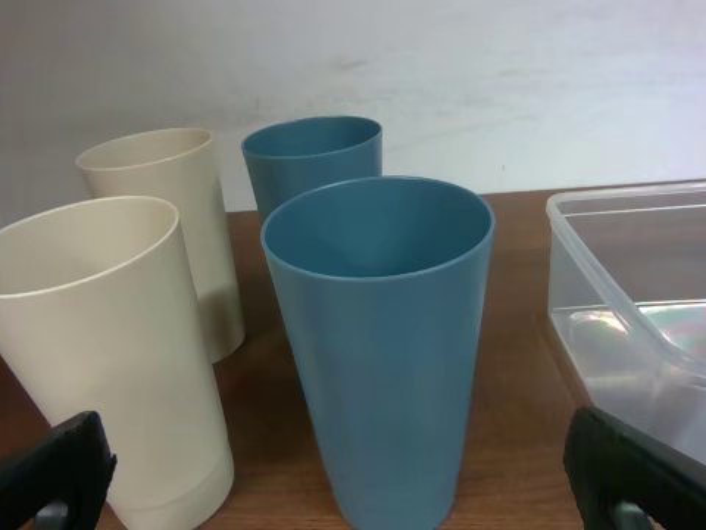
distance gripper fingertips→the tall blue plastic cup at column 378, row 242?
15.3 centimetres
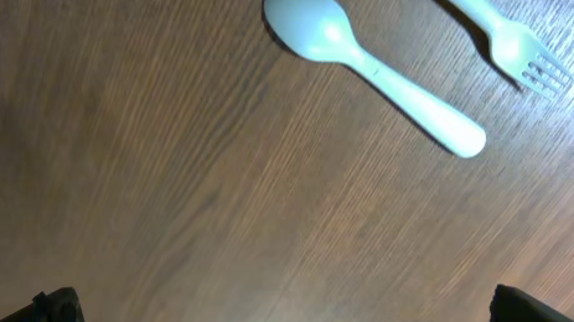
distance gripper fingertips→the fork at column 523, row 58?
22.0 centimetres
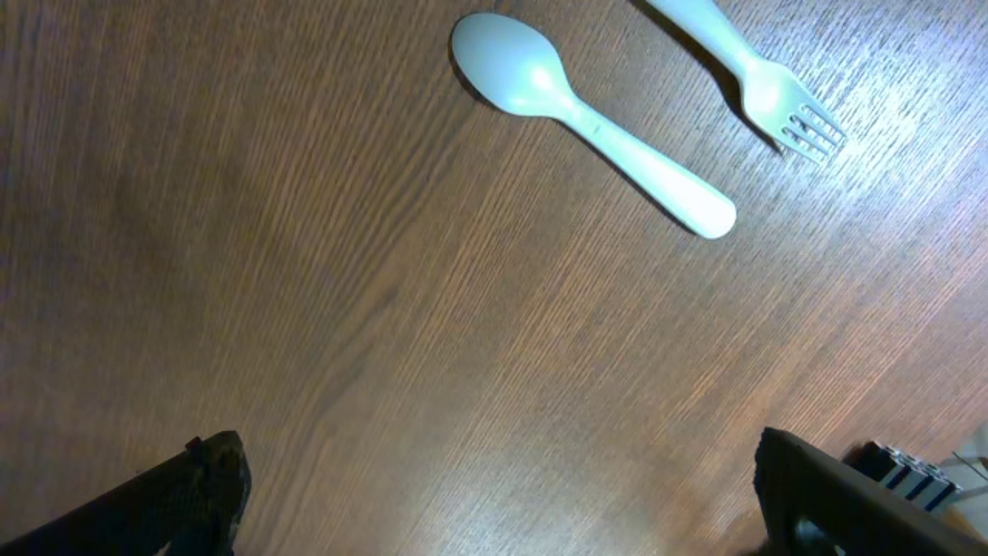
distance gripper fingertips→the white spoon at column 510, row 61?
16.9 centimetres
